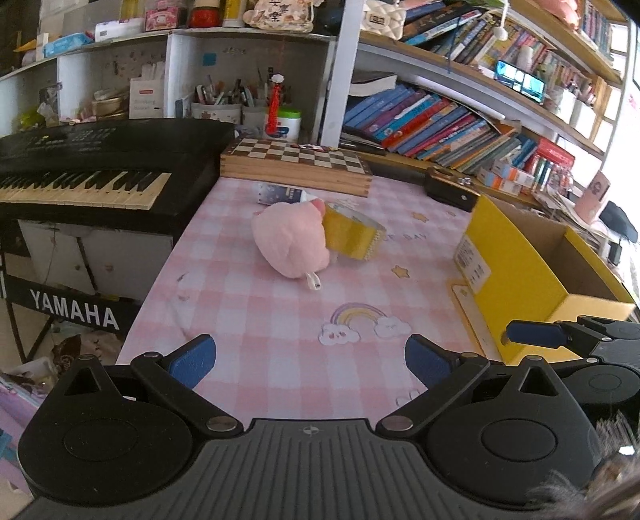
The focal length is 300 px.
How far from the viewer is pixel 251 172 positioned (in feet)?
1.698

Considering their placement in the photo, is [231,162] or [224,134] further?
[224,134]

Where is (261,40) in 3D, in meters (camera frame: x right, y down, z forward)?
(-0.139, -0.664, 0.688)

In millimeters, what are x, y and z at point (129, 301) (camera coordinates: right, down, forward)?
(-714, 137, 1029)

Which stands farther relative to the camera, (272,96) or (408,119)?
(408,119)

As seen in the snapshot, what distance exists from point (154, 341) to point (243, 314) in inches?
3.59

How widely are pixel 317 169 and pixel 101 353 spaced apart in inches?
34.69

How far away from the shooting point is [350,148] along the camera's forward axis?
25.92 inches

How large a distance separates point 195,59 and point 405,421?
948 mm

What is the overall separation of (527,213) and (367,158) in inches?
15.43

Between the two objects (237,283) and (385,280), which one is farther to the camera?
(385,280)

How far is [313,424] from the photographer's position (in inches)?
2.37

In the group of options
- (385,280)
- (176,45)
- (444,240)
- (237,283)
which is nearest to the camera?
(237,283)

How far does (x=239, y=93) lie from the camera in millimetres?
706

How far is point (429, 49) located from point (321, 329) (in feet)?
2.383

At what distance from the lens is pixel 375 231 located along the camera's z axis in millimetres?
342

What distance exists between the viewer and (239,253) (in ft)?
1.175

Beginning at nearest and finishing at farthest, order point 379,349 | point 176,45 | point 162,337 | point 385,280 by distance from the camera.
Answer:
point 162,337, point 379,349, point 385,280, point 176,45

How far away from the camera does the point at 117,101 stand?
64.1cm

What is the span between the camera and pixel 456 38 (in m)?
0.514

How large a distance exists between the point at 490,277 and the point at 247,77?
79.9cm

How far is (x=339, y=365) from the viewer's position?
0.256 metres

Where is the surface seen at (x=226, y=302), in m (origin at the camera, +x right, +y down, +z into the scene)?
(-0.084, 0.036, 0.294)
